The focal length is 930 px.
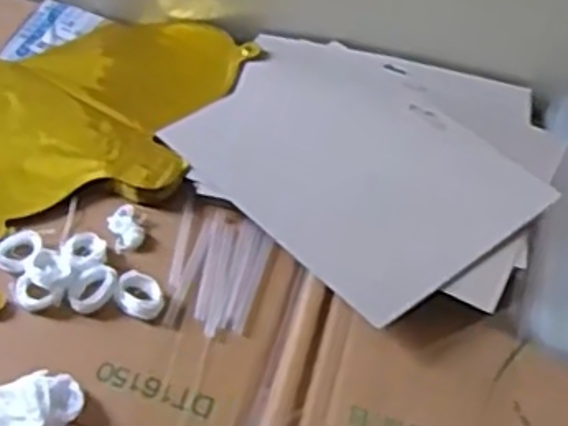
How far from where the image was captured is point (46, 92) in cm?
62.1

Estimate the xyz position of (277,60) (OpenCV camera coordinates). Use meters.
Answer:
(-0.005, -0.109, 0.661)

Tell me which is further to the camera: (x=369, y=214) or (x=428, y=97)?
(x=428, y=97)

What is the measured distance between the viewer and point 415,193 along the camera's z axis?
579 mm

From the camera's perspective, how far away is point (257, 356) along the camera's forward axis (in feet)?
1.681

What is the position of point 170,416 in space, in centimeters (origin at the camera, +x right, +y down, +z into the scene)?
(-5.9, 10.5, 48.0)

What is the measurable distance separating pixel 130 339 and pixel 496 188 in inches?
9.58

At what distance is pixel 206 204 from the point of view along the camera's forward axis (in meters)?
0.572

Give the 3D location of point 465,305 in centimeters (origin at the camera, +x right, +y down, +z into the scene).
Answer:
(10.0, 5.1, 53.7)

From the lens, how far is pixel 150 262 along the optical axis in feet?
1.781

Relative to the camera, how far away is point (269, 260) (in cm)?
55.4

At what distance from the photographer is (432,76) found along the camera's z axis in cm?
66.0

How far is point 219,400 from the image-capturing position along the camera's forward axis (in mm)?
491

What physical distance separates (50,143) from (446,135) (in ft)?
0.845

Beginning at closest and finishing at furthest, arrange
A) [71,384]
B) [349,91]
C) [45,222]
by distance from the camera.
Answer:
1. [71,384]
2. [45,222]
3. [349,91]

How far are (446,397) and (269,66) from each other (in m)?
0.266

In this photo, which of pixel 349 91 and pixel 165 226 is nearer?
pixel 165 226

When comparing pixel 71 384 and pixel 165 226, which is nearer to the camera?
pixel 71 384

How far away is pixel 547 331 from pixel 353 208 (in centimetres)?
12.7

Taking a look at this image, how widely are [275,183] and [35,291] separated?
162mm

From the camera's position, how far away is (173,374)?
498 millimetres

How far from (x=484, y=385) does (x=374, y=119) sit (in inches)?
7.56

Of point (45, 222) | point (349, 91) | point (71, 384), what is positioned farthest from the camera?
point (349, 91)
